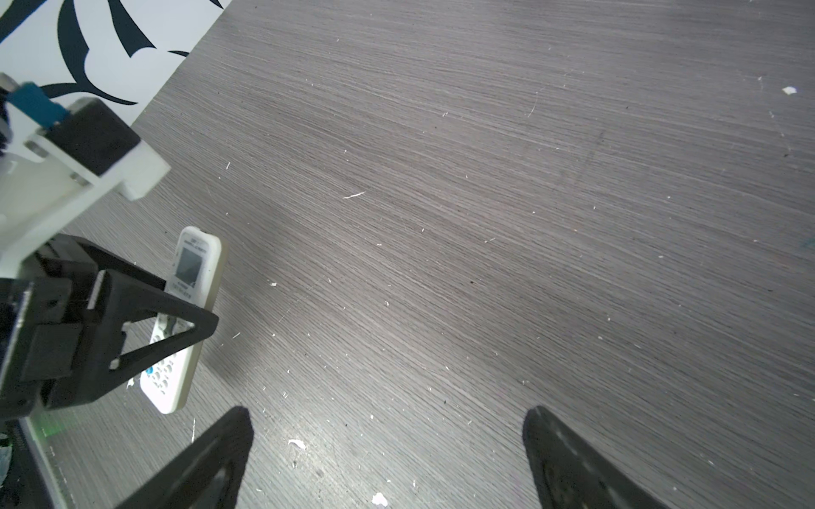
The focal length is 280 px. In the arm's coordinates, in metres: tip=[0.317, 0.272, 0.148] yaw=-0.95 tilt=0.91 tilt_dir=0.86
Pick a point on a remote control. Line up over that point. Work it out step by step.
Remote control: at (193, 281)
Where the gripper would land: (439, 401)
Offset right in the picture: about -0.167 m
Offset up in the picture: about 0.080 m
Picture right, in the arm's axes = (cos(yaw), sin(yaw)) = (cos(-0.95), sin(-0.95)) = (0.582, -0.813)
Picture up, in the arm's axes = (-sin(yaw), cos(yaw)) = (0.813, 0.582)
Move = offset right * picture right + offset up * picture up = -0.167 * (0.582, -0.813) + 0.080 * (0.813, 0.582) = (-0.032, 0.182) m
New position = tip + move = (0.317, 0.272) + (-0.032, 0.182) = (0.285, 0.454) m
Distance to move = sqrt((-0.032)^2 + 0.182^2) = 0.185 m
Lined up before the move (within 0.02 m)? 0.185 >= 0.02, so no
